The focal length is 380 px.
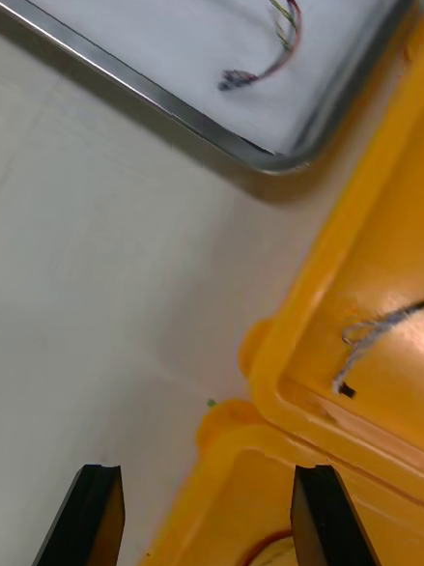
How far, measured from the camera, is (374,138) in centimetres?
20.4

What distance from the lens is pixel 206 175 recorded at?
25.9 centimetres

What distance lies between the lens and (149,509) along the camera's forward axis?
0.832ft

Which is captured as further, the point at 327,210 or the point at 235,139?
the point at 327,210

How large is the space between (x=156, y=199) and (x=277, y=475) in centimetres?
20.8

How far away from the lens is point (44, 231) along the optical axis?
0.246 metres

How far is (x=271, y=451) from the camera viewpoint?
0.196 meters

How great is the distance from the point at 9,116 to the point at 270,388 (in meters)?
0.234

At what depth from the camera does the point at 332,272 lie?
0.654 feet

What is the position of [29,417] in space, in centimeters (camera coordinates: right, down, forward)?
(-11.9, 8.8, 24.4)

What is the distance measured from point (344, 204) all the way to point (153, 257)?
0.403ft

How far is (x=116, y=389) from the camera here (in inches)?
9.83

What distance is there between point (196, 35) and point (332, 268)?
0.605 ft

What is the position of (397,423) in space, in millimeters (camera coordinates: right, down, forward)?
(134, 102, 273)

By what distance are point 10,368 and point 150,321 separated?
0.311ft

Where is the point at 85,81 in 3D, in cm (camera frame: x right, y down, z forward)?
(-8.3, -13.2, 25.0)

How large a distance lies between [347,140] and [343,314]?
0.122m

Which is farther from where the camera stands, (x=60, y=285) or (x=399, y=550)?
(x=399, y=550)

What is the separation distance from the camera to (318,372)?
26.6 centimetres

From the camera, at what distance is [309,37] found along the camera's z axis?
0.265 metres

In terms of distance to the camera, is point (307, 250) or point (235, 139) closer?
point (235, 139)
